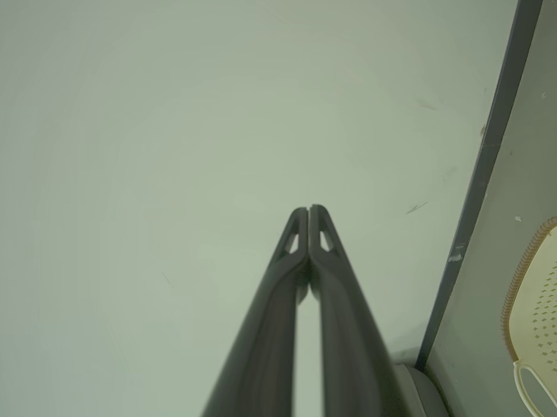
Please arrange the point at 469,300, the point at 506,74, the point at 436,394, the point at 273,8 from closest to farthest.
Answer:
1. the point at 273,8
2. the point at 506,74
3. the point at 469,300
4. the point at 436,394

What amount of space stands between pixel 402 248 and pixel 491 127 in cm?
36.2

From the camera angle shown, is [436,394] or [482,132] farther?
[436,394]

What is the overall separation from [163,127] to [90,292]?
0.459m

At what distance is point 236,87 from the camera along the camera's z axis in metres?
0.486

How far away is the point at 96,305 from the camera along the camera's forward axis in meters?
0.727

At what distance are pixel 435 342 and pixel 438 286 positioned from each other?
201 millimetres

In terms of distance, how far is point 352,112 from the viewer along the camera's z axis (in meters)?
0.532

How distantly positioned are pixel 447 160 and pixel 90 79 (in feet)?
2.251

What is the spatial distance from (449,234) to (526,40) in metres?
0.472

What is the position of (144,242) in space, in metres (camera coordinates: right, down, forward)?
(-0.291, 0.074, 0.652)

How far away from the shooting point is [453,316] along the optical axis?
0.801 m

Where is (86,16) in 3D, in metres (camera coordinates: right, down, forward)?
(-0.268, -0.269, 0.405)

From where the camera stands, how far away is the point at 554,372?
1.286 feet

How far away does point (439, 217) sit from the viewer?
72.0 centimetres

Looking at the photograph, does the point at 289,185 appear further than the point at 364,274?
No

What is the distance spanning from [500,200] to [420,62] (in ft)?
1.083

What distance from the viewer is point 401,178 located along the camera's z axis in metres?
0.634

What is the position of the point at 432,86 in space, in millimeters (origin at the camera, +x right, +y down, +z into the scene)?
(283, -226, 516)

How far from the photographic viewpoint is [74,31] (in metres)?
0.414

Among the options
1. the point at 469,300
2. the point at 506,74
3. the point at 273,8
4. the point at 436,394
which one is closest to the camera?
the point at 273,8

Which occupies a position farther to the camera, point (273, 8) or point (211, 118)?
point (211, 118)

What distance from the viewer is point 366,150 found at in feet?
1.915
